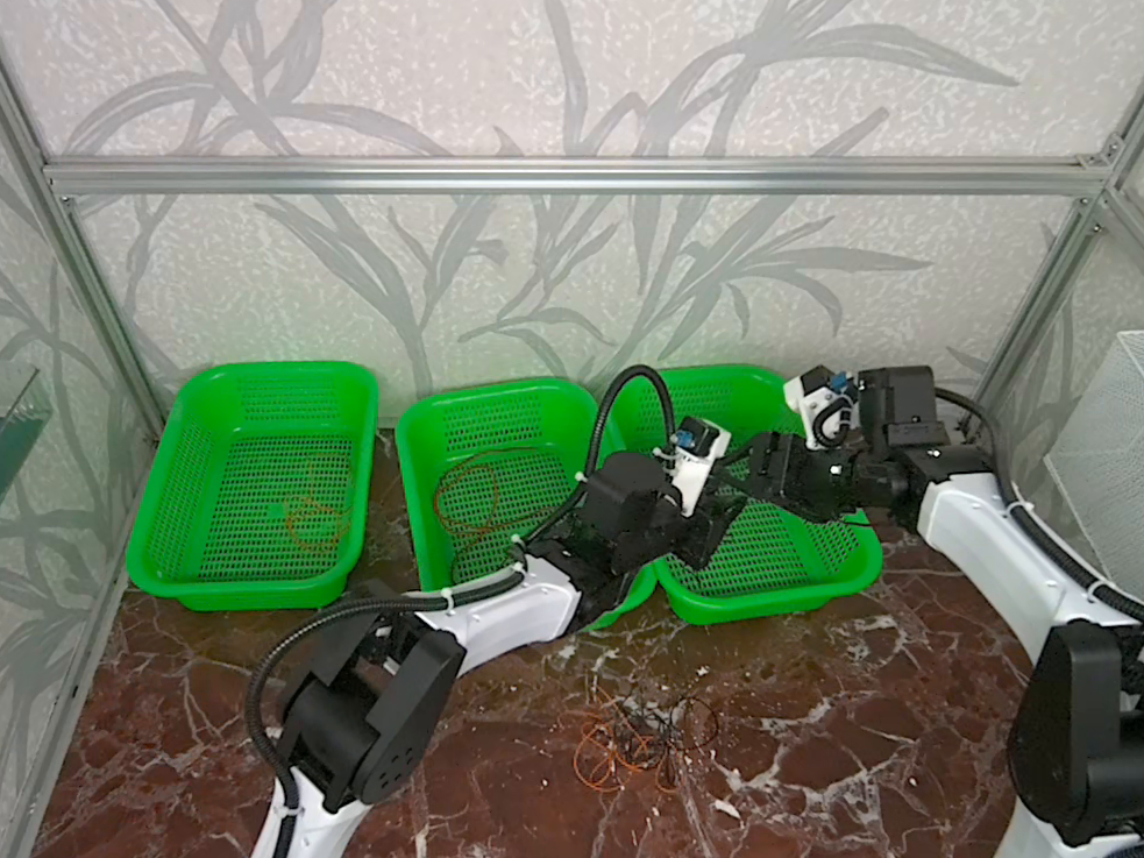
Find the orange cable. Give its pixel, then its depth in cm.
(310, 516), 112.8 cm
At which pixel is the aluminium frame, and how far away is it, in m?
(1110, 172), 0.955 m
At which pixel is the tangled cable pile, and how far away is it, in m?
(625, 730), 0.930 m
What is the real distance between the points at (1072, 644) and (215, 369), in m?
1.057
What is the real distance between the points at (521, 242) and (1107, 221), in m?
0.671
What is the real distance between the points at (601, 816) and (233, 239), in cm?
79.5
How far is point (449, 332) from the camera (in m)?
1.165
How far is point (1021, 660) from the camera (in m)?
1.002
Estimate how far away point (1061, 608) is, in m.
0.530
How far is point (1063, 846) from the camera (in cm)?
53.5
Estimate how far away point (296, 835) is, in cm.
59.4
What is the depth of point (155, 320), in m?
1.131
